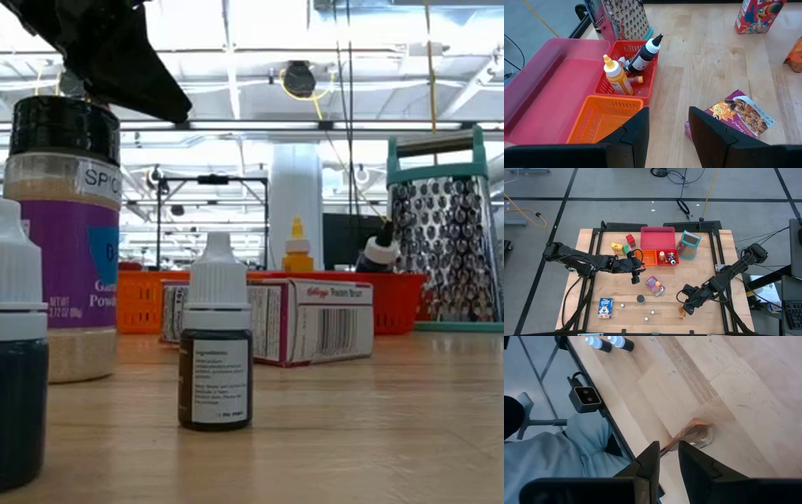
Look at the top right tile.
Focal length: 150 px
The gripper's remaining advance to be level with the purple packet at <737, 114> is 113 mm.
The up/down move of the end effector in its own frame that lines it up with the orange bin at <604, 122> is 120 mm down.
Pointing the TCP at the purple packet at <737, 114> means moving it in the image down.
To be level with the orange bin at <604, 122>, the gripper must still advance 166 mm.
